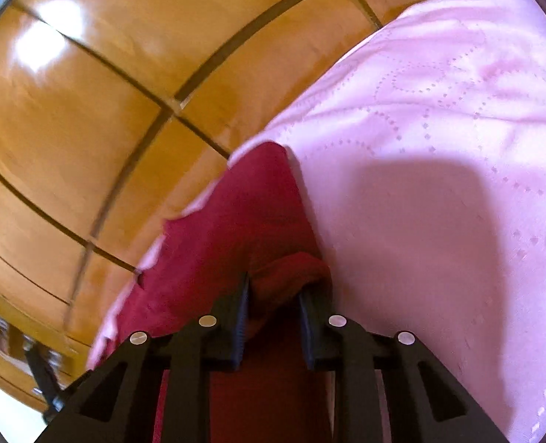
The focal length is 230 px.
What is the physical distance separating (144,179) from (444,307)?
0.469 metres

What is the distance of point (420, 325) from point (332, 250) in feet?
0.229

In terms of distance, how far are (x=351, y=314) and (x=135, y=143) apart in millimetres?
416

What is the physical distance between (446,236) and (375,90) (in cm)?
16.9

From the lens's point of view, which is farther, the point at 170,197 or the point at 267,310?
the point at 170,197

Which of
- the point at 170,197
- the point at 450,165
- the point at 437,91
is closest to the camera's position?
the point at 450,165

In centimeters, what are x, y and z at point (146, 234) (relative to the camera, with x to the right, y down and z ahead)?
(-29.5, 3.1, 47.3)

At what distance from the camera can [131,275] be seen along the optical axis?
1.722ft

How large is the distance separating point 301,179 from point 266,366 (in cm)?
14.5

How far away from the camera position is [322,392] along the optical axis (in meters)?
0.086

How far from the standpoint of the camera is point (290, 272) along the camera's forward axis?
10.7 cm

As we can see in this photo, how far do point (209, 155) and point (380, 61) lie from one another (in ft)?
1.051

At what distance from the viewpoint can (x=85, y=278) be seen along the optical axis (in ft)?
1.608

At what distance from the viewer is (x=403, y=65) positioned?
0.174m

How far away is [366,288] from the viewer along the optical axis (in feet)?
0.350

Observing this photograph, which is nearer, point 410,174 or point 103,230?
point 410,174

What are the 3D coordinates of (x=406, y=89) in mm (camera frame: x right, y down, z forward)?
(121, -120, 156)

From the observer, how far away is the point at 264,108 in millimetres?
359

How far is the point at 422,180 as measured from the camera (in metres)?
0.110

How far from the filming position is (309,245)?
13.4 cm

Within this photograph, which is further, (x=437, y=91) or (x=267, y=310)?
(x=437, y=91)

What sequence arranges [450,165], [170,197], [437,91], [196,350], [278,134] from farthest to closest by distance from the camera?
[170,197] → [278,134] → [437,91] → [450,165] → [196,350]

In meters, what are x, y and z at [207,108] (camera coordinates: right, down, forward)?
(-0.110, -0.189, 0.337)
